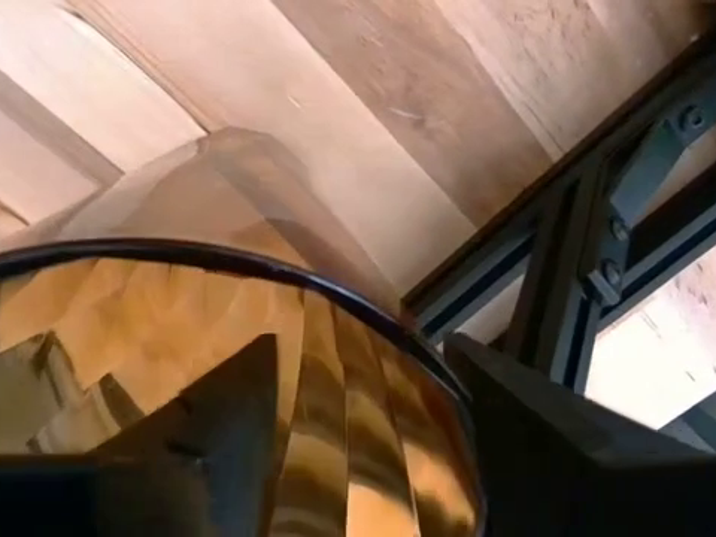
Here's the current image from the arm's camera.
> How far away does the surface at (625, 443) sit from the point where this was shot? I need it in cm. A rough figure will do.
The camera is 6 cm from the surface at (625, 443).
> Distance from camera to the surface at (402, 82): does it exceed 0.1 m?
Yes.
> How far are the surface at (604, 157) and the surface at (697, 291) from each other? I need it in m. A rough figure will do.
About 0.10 m, straight-line.
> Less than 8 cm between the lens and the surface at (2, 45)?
No.
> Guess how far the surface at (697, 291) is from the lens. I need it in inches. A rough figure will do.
10 in.
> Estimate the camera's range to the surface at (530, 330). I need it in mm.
Around 172 mm.
